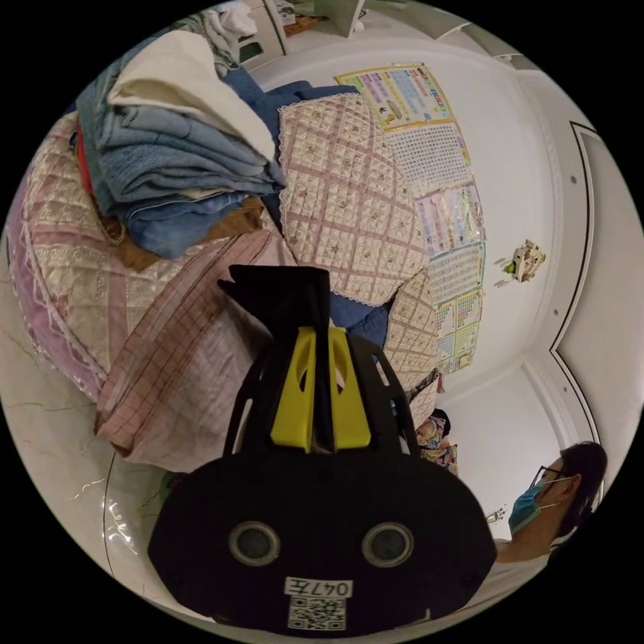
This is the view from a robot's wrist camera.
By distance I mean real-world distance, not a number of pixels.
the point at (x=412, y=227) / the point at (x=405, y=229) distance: 7.7 centimetres
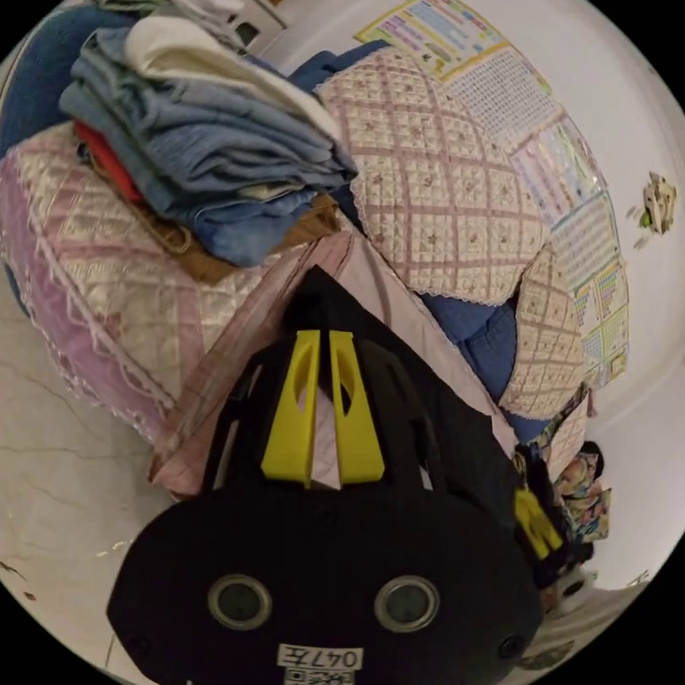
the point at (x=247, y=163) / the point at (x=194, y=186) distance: 7.5 centimetres
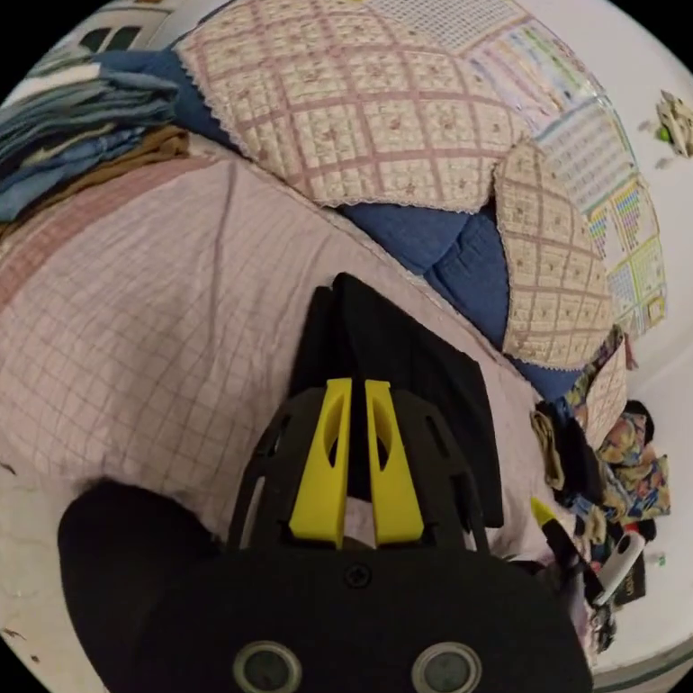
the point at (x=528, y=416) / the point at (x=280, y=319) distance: 119.2 centimetres
